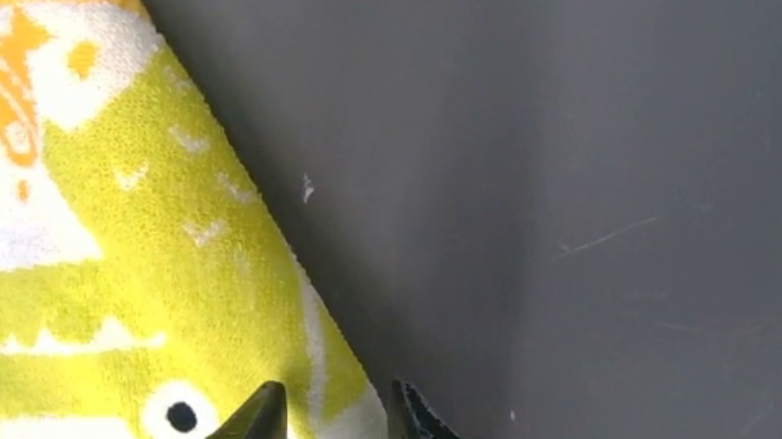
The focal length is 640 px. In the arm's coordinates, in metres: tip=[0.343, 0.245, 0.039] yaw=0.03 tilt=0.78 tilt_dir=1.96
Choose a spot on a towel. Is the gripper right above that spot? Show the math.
Towel: pixel (71, 278)
Going straight down, the gripper lands at: (345, 388)
Gap right in the picture: about -0.084 m
Gap up in the picture: about 0.023 m
Picture right, in the arm's axes = (cos(yaw), sin(yaw)) = (cos(0.03), sin(0.03)) = (1.000, 0.030)
Picture up, in the arm's axes = (-sin(yaw), cos(yaw)) = (-0.030, 1.000)
Move = gap right * picture right + gap up * picture up = -0.084 * (1.000, 0.030) + 0.023 * (-0.030, 1.000) = (-0.085, 0.020) m
New position = tip + move = (0.343, 0.245) + (-0.085, 0.020) = (0.258, 0.265) m
Distance to move = sqrt((-0.085)^2 + 0.020^2) = 0.087 m
Lined up (within 0.02 m)? 0.087 >= 0.02, so no
